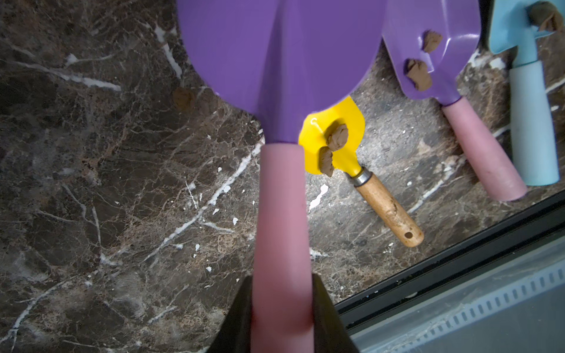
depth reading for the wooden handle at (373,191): 0.186 m
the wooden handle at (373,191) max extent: 0.077 m
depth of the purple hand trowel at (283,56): 0.073 m
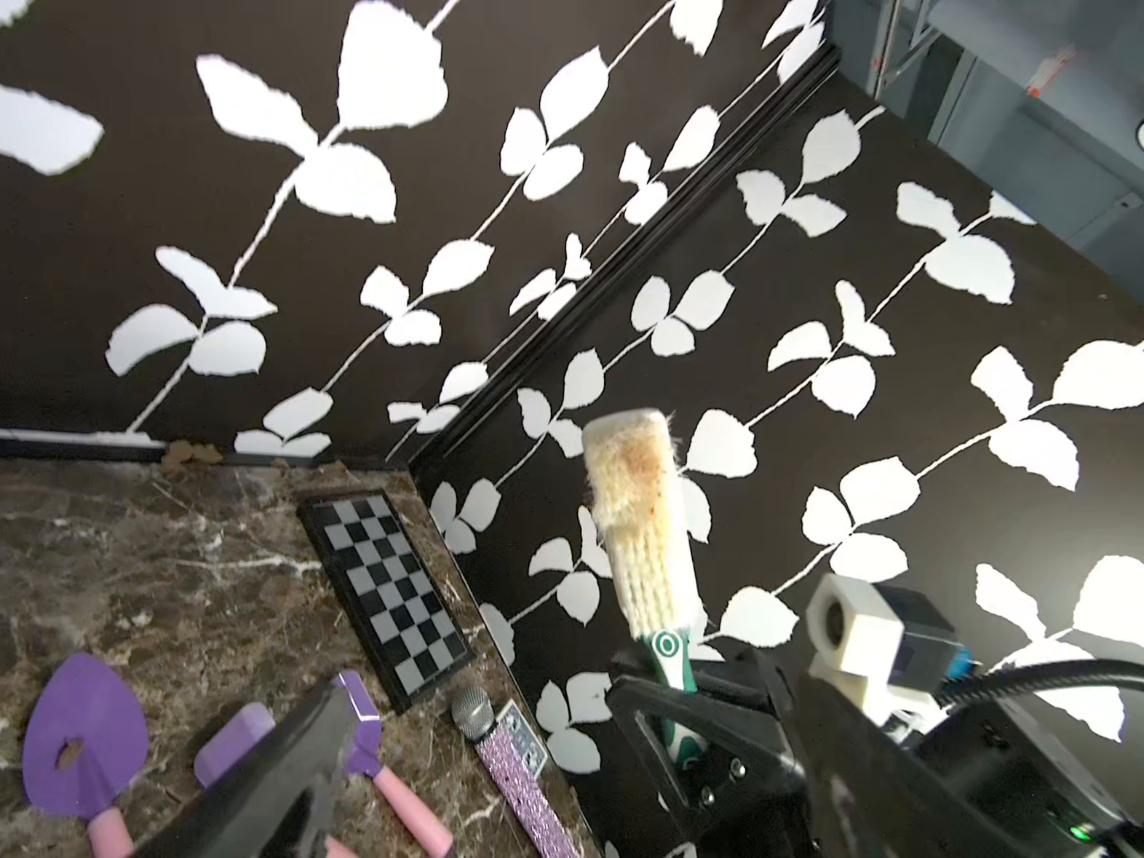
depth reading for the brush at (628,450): 0.179 m
